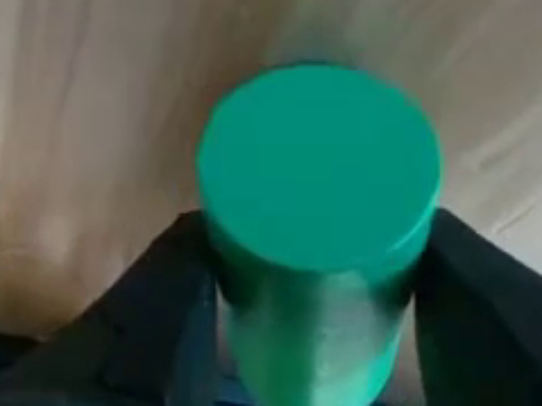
Width across the green cylinder at pixel (320, 171), please. Approx. 24 millimeters.
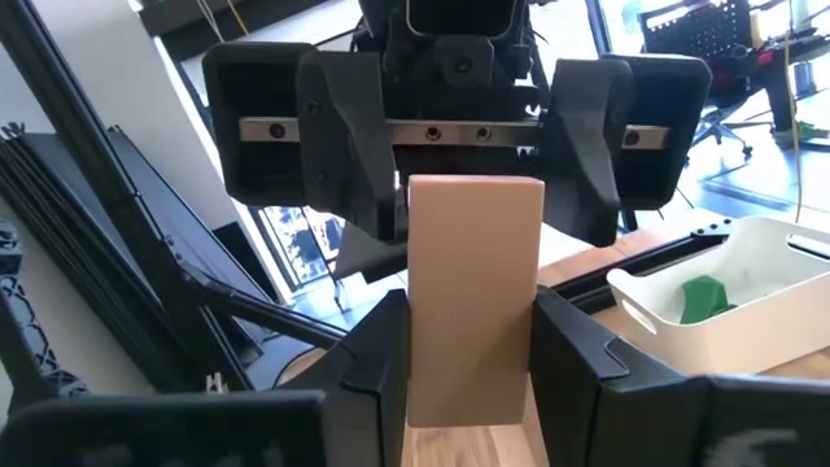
Width across the plain tan block at pixel (474, 213), please. Approx. 28 millimeters.
